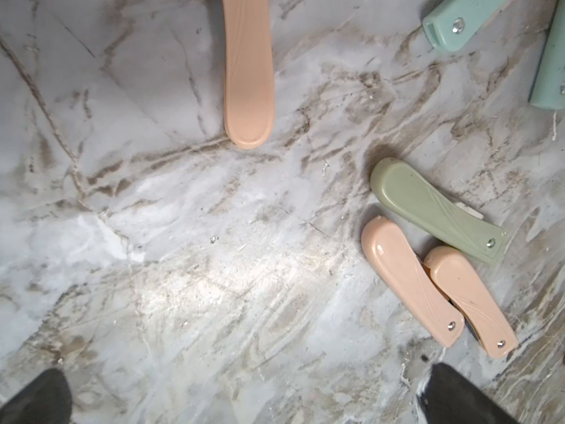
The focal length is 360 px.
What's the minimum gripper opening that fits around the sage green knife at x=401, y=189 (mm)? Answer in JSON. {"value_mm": 20}
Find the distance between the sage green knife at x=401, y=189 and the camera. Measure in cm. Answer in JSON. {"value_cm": 18.3}
